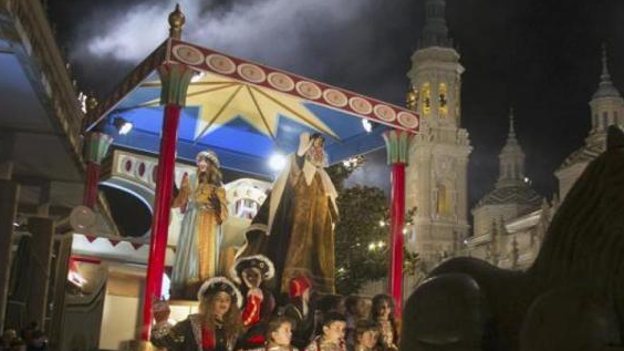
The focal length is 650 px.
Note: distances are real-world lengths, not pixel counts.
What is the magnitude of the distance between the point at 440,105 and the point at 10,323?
36728 mm

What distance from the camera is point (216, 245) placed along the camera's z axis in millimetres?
9510

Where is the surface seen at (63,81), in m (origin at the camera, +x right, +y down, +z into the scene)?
(-7.37, -2.76, 19.75)

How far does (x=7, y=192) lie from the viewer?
1902 cm

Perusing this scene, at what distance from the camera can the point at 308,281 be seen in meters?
8.89

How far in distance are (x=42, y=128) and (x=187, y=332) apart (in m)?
15.7

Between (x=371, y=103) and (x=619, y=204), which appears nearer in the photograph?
(x=619, y=204)

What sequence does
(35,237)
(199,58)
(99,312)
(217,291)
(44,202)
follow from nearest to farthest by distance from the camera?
(217,291)
(99,312)
(199,58)
(35,237)
(44,202)

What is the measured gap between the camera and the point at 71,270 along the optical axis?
10735 millimetres

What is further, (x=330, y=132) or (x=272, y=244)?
(x=330, y=132)

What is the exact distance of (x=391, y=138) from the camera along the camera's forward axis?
10958 millimetres

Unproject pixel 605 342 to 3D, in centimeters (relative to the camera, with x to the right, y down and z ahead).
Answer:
(119, 68, 255)

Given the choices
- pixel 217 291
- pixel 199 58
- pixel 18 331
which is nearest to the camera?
pixel 217 291

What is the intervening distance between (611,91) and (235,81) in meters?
45.2

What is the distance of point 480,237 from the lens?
132ft

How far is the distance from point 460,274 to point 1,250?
19.1 metres

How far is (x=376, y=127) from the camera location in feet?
37.5

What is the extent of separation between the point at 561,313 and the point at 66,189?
26.0 m

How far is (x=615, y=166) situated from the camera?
9.45 feet

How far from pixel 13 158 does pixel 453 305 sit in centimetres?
2077

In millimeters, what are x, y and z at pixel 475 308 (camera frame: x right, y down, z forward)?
(841, 684, 3264)

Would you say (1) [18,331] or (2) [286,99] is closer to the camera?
(2) [286,99]

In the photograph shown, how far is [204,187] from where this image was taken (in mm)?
9407
